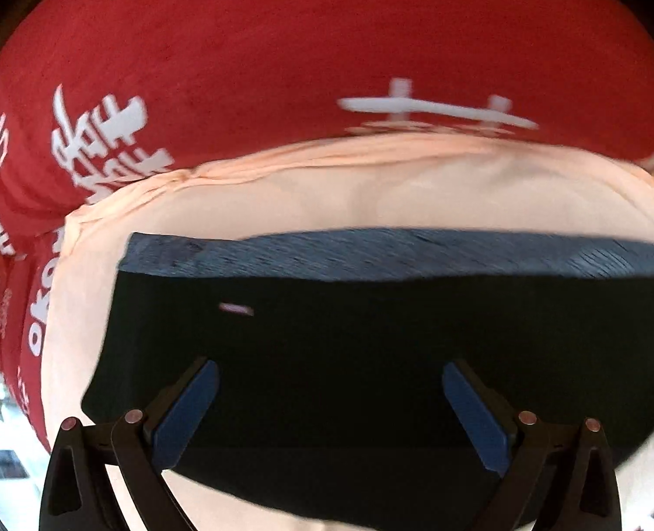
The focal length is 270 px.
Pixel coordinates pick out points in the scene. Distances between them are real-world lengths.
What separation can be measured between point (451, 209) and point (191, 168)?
0.262m

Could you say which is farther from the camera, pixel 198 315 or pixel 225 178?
pixel 225 178

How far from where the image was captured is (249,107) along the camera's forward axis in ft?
0.577

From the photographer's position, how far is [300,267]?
0.575 ft

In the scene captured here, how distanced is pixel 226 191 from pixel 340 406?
228 millimetres

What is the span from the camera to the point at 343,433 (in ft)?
0.360

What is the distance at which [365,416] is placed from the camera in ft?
0.372

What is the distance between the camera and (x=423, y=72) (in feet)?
0.448

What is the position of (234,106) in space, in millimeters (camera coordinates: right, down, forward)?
(-72, -126, 175)

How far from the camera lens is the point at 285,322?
161mm

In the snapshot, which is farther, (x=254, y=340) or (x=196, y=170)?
(x=196, y=170)

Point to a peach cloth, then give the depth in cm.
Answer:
(370, 193), 21.7 cm

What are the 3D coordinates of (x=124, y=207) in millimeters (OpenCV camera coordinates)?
(-266, -81, 275)

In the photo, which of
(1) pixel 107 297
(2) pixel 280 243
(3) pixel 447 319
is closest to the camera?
(3) pixel 447 319

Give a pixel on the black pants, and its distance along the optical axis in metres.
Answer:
[370,355], 0.142 metres

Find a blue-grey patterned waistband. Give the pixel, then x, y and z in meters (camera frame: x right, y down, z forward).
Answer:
[370, 254], at (0.028, -0.007, 0.172)

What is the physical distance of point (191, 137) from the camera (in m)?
0.202

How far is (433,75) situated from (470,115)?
4.4 cm

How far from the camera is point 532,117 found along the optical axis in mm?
141

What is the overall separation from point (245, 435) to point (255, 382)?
3.4 cm

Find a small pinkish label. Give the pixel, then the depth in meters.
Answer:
(236, 309), 0.170 meters
